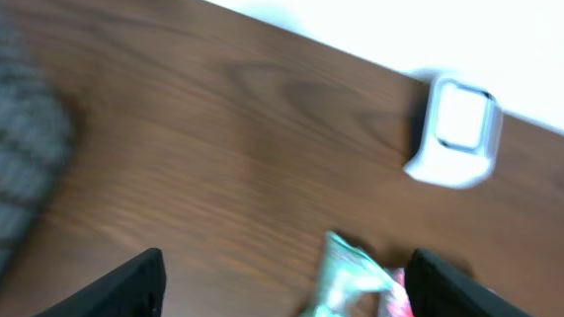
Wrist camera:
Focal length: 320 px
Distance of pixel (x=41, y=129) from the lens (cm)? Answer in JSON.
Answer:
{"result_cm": 28.7}
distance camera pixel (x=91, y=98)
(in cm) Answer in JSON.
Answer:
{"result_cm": 39.0}
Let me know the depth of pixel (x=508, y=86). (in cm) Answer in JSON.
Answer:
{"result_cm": 45.6}
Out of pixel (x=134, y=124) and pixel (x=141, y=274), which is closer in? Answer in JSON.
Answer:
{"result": "pixel (x=141, y=274)"}
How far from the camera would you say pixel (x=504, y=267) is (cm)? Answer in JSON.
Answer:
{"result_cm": 42.7}
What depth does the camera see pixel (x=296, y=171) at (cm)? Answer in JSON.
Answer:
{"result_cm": 41.2}
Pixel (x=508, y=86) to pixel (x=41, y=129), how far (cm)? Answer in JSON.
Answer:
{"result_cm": 57.5}
